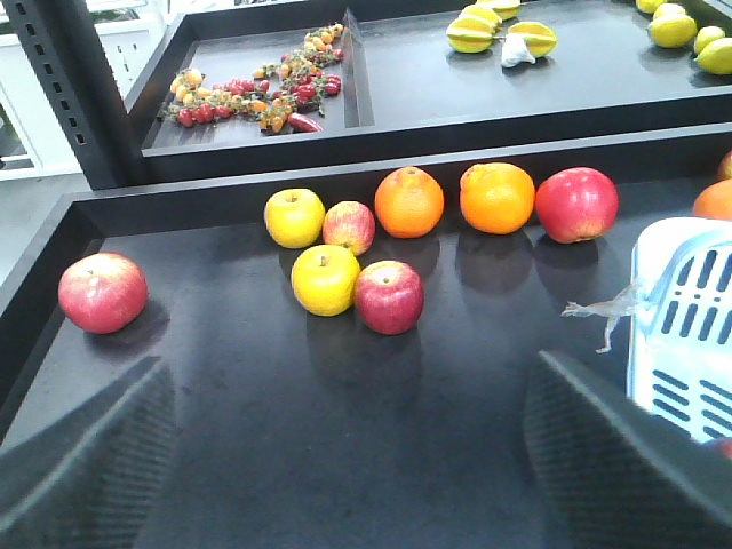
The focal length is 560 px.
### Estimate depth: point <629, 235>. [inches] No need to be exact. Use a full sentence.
The depth of point <629, 235> is 28 inches.

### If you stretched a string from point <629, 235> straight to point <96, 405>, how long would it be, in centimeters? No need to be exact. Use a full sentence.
Measured in 3D, the distance from point <629, 235> to point <96, 405> is 73 centimeters.

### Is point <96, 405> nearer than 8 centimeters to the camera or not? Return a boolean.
false

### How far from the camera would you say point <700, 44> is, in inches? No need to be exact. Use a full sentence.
Looking through the camera, point <700, 44> is about 41 inches away.

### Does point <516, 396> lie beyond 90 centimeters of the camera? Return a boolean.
false

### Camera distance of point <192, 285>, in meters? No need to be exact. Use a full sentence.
The camera is separated from point <192, 285> by 0.72 meters.

